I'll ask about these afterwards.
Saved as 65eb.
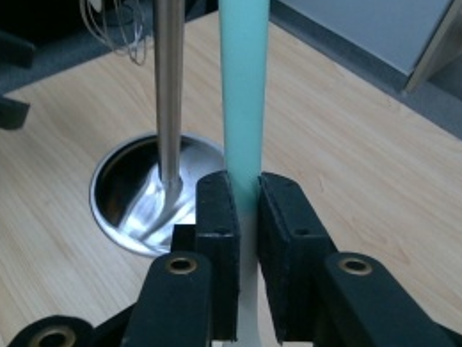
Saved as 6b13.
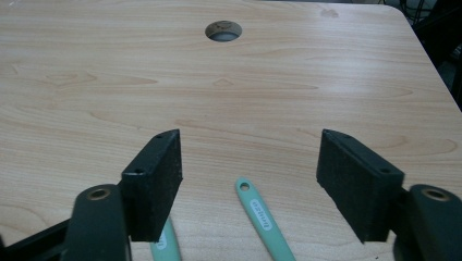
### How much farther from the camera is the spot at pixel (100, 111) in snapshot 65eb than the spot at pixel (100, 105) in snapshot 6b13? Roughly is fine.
18 cm

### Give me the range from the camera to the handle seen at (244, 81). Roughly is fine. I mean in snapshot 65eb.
Roughly 9 cm

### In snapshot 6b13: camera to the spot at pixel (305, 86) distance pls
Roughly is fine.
Roughly 25 cm

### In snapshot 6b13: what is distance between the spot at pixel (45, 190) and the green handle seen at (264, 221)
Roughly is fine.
Roughly 18 cm

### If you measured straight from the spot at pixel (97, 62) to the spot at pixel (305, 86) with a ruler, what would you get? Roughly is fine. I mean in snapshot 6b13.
Roughly 25 cm

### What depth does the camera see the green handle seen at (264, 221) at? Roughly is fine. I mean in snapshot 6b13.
Roughly 17 cm

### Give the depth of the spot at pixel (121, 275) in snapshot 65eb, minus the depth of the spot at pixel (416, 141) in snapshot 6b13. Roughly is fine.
10 cm

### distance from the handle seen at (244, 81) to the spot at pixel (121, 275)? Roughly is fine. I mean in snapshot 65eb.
Roughly 26 cm

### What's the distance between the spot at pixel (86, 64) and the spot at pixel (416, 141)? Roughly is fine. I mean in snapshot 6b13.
Roughly 36 cm

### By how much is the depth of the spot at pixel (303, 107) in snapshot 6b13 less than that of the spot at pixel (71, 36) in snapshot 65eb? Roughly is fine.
129 cm

